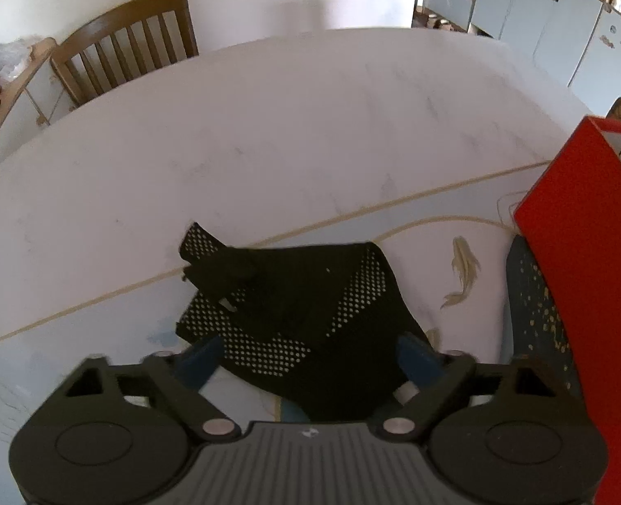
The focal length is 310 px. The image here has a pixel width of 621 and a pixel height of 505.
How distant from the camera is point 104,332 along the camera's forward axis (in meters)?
0.170

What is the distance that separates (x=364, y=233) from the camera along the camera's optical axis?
19.7 centimetres

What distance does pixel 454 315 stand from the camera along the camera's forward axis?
169 millimetres

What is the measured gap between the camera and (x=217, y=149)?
0.236 meters

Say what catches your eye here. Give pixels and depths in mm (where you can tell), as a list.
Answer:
- tabletop [271,133]: 242 mm
- black mesh cloth [295,300]

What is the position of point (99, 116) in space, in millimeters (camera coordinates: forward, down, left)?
(281, -168, 256)

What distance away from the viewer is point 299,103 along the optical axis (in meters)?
0.260

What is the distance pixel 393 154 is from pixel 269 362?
178 millimetres

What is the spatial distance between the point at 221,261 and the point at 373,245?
8.7 cm

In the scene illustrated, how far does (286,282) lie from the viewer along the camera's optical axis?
0.168 metres

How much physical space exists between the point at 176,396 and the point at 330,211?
15.9cm

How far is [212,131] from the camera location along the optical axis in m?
0.248

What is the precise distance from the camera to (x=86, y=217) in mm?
213

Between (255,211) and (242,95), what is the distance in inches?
5.69

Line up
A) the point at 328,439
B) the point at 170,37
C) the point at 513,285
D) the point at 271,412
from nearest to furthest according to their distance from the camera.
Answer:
the point at 328,439, the point at 271,412, the point at 513,285, the point at 170,37

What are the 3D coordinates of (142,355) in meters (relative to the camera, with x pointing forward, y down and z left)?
(0.163, 0.064, 0.106)

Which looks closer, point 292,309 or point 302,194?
point 292,309

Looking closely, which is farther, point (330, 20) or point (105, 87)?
point (330, 20)
